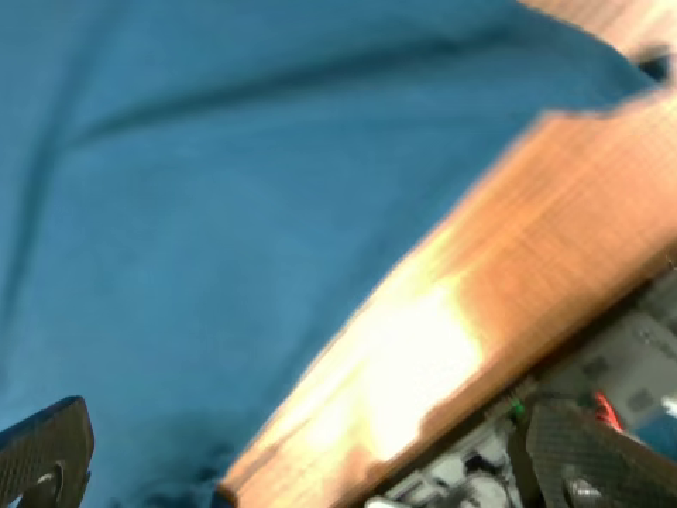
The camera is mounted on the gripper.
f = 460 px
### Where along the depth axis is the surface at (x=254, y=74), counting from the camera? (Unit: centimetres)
26

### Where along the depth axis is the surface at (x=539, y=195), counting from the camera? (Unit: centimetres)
27

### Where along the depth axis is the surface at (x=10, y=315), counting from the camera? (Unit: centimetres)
36

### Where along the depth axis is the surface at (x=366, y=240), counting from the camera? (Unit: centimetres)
30

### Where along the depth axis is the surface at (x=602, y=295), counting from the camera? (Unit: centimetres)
30

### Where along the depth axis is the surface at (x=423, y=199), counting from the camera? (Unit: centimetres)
28

